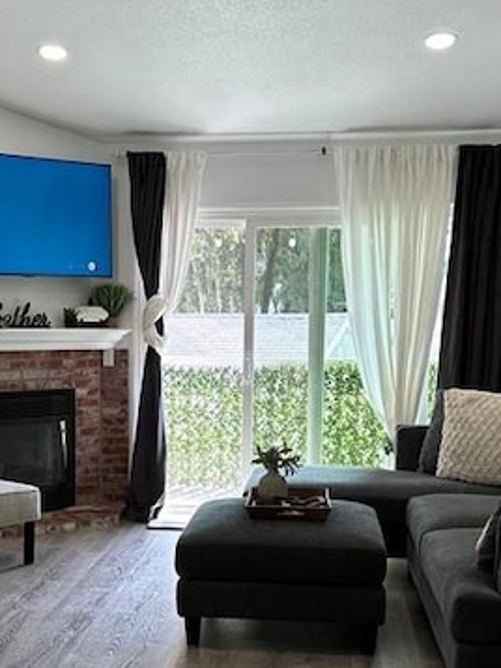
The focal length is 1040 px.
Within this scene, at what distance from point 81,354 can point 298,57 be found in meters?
2.27

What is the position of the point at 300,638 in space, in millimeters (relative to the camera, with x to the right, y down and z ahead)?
(204, 1261, 4229)

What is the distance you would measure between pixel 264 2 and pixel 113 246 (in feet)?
7.33

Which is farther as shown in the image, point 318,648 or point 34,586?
point 34,586

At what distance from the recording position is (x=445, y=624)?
3486mm

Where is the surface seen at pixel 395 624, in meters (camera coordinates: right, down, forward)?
(0.63, 1.27, 4.50)

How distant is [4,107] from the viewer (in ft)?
21.3

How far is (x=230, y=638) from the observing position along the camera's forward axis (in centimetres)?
422

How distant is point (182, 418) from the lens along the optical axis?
7.01 meters

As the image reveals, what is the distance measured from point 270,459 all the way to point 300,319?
2559 mm

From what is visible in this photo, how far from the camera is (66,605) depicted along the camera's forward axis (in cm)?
469

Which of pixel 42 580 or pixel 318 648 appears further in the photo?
pixel 42 580

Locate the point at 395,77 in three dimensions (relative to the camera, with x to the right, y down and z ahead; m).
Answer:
(0.79, -1.40, 6.04)

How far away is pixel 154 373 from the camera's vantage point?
6.79 m

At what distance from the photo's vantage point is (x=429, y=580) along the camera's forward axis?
12.9ft

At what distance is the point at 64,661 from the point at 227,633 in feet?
2.43

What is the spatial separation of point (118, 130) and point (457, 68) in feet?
7.08

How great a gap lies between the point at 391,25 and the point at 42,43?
181 cm

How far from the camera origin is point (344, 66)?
19.2ft

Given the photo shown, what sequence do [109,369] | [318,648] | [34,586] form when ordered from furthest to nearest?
[109,369] > [34,586] > [318,648]

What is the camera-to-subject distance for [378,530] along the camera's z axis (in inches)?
170

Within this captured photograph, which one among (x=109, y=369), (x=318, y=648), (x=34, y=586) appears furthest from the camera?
(x=109, y=369)
